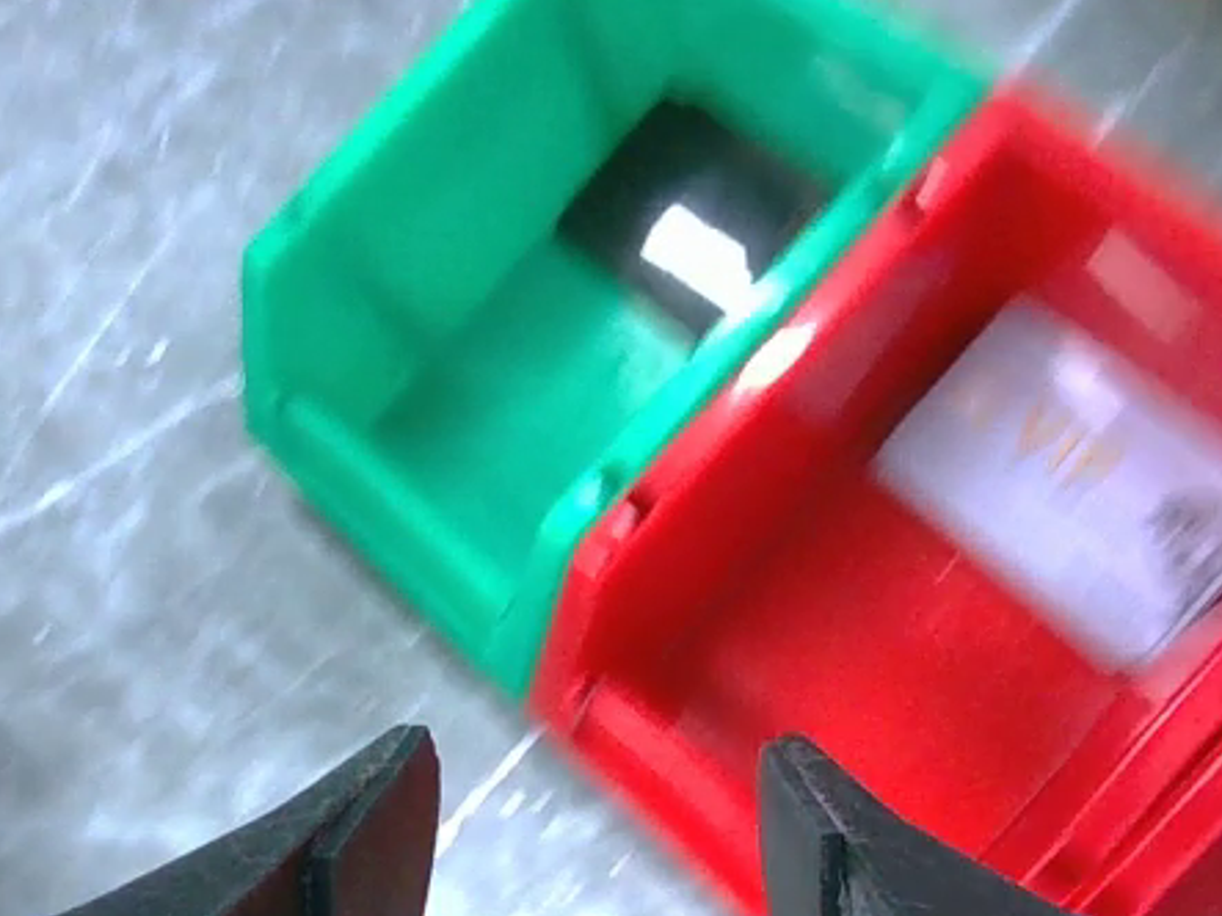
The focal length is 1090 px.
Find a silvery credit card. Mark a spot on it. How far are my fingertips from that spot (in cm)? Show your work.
Where the fingertips would meet: pixel (616, 741), depth ≈ 14.9 cm
Silvery credit card: pixel (1118, 509), depth ≈ 27.3 cm
Forward = object depth - fingertip depth = 27.3 - 14.9 = 12.4 cm
Right of the fingertips ≈ 12.5 cm
Down from the fingertips ≈ -4.5 cm
Distance = sqrt(forward^2 + right^2 + down^2) = sqrt(12.4^2 + 12.5^2 + (-4.5)^2) = 18.2 cm
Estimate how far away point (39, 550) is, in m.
0.364
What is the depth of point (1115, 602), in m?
0.270
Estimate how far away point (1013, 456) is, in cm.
28.2
